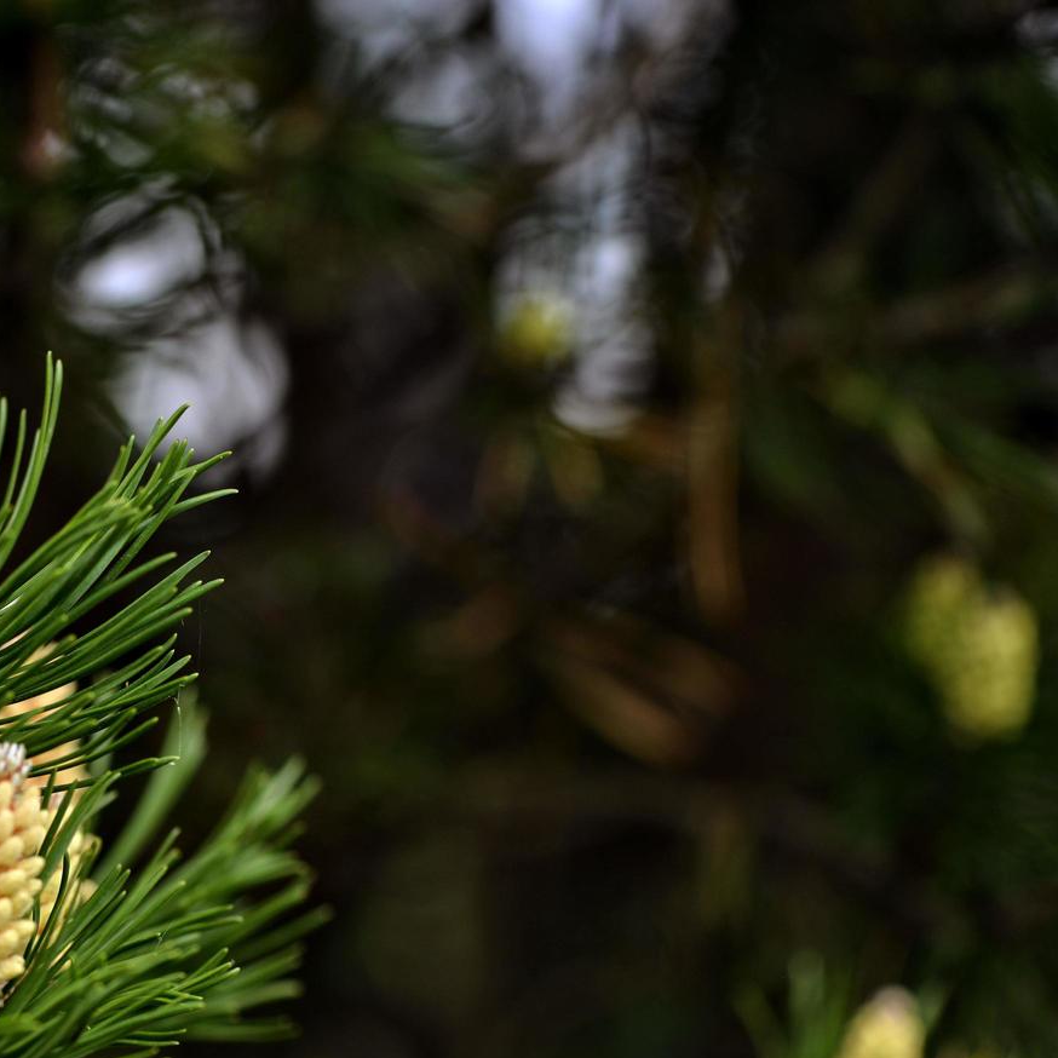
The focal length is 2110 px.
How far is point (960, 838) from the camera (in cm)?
41.6
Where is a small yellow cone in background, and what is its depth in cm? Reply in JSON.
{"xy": [973, 648], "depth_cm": 42.0}
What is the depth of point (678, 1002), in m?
0.47
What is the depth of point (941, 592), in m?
0.43
